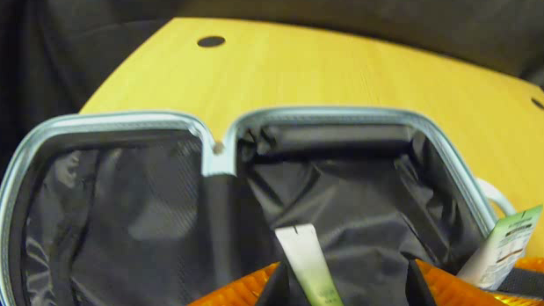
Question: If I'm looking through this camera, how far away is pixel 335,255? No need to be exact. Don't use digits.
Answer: Nine inches.

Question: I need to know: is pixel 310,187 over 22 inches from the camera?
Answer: No.

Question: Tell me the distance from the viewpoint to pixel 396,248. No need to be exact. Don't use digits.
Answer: Nine inches.

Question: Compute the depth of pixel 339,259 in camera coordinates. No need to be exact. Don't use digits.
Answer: Nine inches.

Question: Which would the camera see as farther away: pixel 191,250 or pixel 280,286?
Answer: Pixel 191,250.

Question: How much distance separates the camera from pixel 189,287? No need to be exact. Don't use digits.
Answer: Seven inches.

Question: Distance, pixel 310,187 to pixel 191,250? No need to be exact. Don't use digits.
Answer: Five inches.

